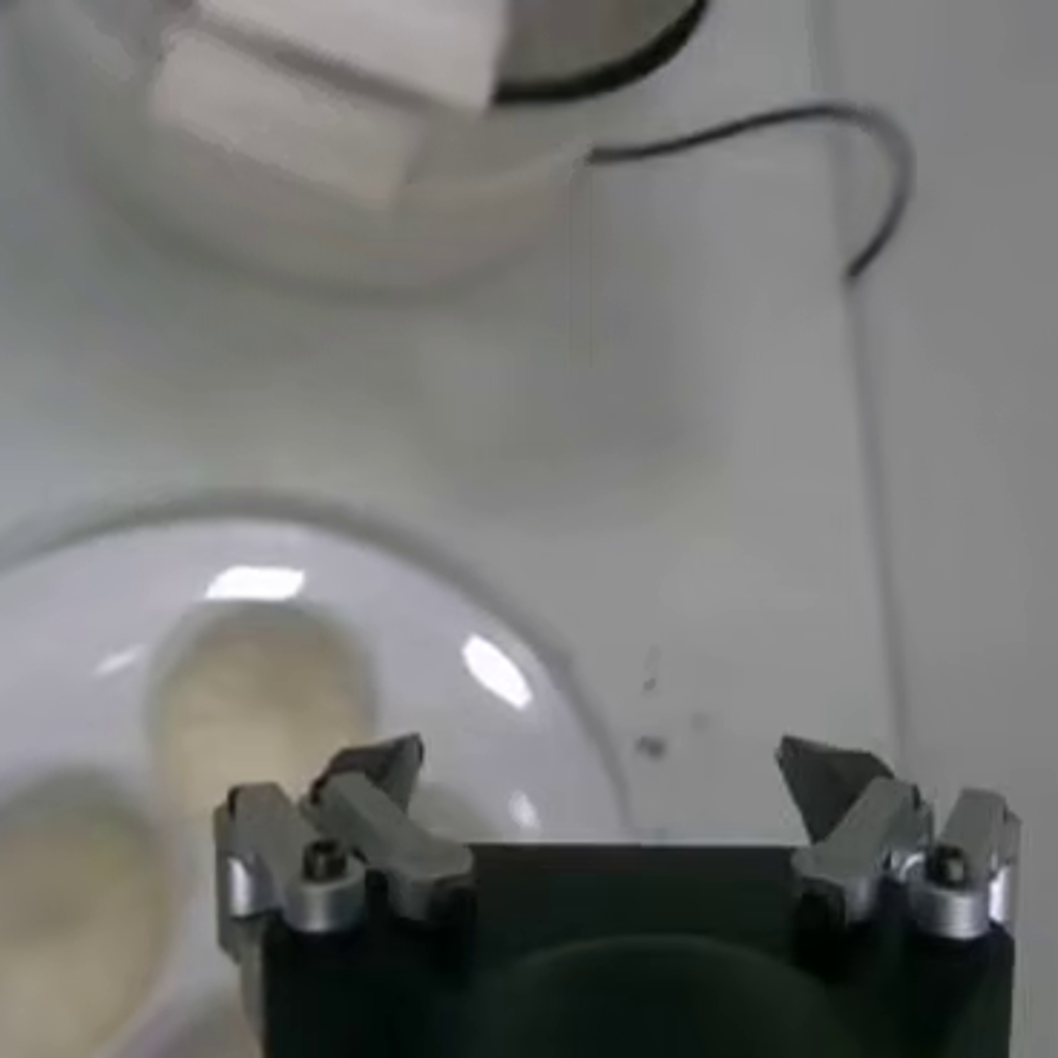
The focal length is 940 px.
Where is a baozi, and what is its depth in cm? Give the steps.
Position in the image: (260, 711)
Opposite edges: (148, 727), (369, 662)
Size in pixels = sqrt((369 - 148)**2 + (727 - 662)**2) = 230 px
True size ~ 8.5 cm
Depth = focal length * true size / size in pixels = 940 * 8.5 / 230 = 34.7 cm
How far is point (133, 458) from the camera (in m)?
0.379
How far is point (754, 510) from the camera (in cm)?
49.1
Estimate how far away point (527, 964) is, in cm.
13.3
